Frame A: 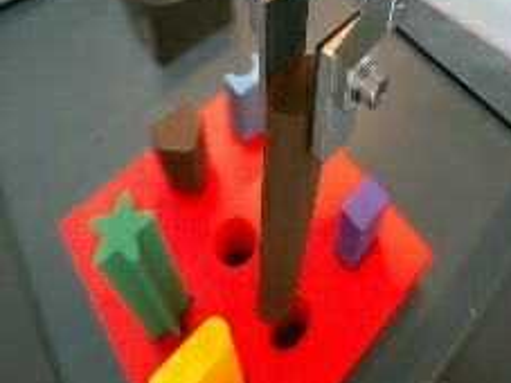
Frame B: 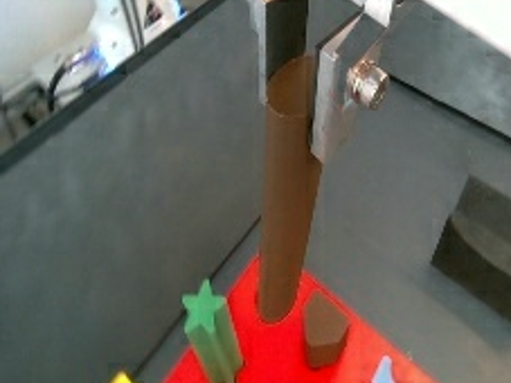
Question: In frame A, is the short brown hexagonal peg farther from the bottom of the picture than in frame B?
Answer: yes

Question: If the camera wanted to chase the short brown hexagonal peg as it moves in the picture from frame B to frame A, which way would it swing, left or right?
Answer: left

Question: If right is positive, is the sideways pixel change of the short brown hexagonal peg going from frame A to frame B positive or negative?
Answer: positive

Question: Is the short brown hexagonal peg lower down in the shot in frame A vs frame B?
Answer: no

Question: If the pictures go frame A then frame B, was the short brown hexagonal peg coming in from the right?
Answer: no

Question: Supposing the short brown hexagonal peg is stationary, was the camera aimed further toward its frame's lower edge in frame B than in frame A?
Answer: no

